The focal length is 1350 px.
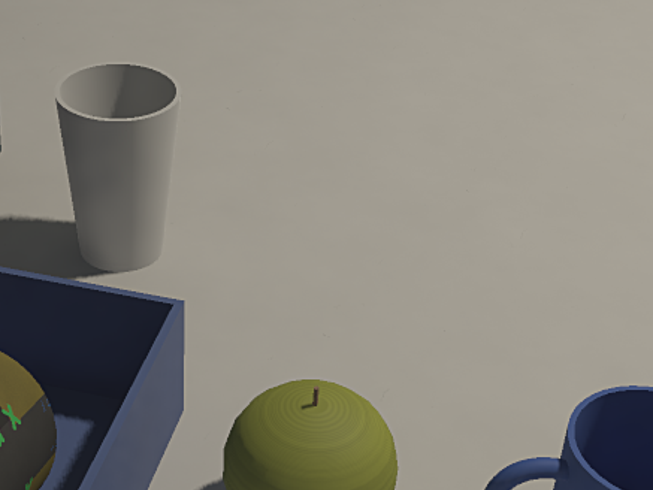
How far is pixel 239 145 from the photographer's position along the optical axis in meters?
0.976

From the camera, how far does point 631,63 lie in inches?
44.52

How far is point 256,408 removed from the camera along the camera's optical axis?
63.5 cm

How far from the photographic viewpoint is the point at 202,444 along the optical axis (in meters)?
0.713

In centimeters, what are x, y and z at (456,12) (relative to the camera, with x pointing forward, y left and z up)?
(119.3, -11.4, 20.4)

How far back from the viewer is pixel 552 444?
2.407ft

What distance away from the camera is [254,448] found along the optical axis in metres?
0.619

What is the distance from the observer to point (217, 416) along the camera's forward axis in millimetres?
733

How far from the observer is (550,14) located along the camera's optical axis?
1.203 meters

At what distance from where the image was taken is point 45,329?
2.351 feet
